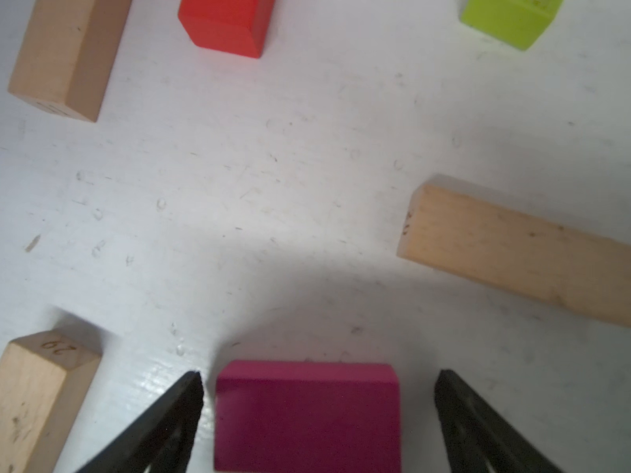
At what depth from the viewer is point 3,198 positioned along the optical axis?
0.114 meters

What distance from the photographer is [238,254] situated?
10.6 centimetres

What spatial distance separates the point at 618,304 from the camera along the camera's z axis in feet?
0.273

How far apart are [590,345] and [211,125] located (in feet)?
0.542

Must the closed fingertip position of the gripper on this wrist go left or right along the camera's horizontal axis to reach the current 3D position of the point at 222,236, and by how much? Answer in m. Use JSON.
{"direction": "left", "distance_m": 0.039}

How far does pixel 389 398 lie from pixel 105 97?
0.158 metres

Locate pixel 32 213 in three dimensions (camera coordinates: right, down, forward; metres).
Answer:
(-0.119, -0.009, 0.113)

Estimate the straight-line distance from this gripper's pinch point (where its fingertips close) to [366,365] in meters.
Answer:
0.018

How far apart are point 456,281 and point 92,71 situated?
16.5 centimetres

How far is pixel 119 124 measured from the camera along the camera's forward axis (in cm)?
11.4

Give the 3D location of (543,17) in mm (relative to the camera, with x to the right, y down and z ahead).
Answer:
(82, -73, 93)

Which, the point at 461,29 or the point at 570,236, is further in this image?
the point at 461,29

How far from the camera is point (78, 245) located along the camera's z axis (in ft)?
0.362

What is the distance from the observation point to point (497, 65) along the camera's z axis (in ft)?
0.349

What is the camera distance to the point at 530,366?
0.317ft

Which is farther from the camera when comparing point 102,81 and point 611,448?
point 102,81

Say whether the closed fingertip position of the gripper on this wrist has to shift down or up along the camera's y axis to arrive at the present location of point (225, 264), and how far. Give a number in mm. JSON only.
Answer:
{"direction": "up", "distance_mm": 39}

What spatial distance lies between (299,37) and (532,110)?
99 mm

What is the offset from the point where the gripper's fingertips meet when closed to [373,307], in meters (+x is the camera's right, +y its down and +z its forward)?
(0.021, -0.024, 0.006)

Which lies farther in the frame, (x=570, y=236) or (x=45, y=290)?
(x=45, y=290)

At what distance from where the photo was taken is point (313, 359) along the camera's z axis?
0.333 ft

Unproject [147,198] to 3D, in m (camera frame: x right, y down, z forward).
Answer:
(-0.069, -0.014, 0.110)

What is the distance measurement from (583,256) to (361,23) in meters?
0.115

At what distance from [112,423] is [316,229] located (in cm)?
10.5

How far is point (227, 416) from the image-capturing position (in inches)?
3.44
